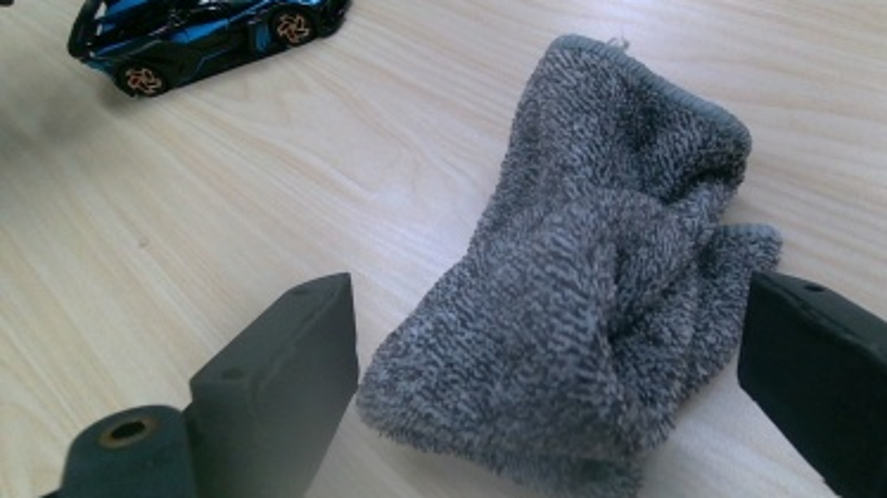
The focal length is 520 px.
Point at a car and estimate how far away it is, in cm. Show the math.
Location: (162, 36)
Endpoints: (69, 41), (309, 41)
Apparent size = 309 - 69 = 240 px
Actual size ≈ 12.7 cm
Distance = focal length · actual size / apparent size = 520 · 12.7 / 240 = 27.5 cm
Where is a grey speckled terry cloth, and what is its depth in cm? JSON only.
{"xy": [568, 335], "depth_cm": 10.0}
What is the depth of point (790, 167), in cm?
19.3
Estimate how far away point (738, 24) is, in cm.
23.6
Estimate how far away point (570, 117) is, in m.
0.154
